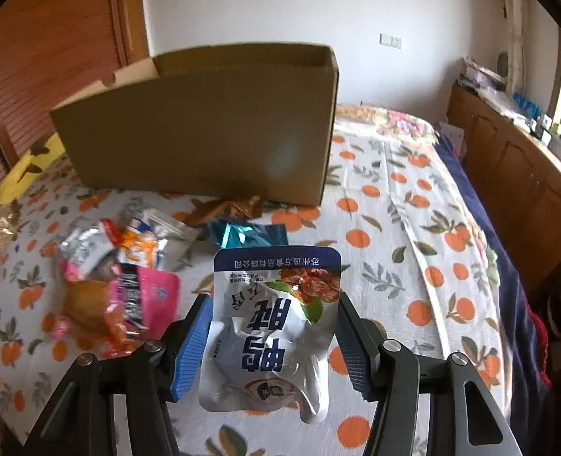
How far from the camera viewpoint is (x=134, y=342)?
0.12 metres

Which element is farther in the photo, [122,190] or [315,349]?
[122,190]

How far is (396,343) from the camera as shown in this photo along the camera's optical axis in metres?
0.07

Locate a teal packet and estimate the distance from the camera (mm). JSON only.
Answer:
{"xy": [249, 234], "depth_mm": 175}

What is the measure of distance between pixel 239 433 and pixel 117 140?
9.93 inches

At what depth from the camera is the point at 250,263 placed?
0.12 meters

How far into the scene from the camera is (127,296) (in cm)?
13.2

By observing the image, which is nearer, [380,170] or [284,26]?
[380,170]

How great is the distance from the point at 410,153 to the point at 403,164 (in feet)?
0.15

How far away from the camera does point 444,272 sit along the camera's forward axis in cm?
17.1

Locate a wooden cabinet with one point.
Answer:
[517, 170]

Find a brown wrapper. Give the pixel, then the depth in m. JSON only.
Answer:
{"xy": [230, 210], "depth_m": 0.192}

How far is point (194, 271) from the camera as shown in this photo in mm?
173

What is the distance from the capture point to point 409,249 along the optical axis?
0.616 feet

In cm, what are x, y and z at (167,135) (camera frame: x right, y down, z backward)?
(-9.3, -7.7, -17.7)

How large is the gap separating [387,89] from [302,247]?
200.7 cm

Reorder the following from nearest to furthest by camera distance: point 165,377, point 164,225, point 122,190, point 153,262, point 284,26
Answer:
point 165,377 < point 153,262 < point 164,225 < point 122,190 < point 284,26

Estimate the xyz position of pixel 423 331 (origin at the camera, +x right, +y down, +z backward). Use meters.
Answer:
(0.100, 0.071, -0.139)

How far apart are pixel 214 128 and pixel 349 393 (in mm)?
201

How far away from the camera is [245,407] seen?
83mm
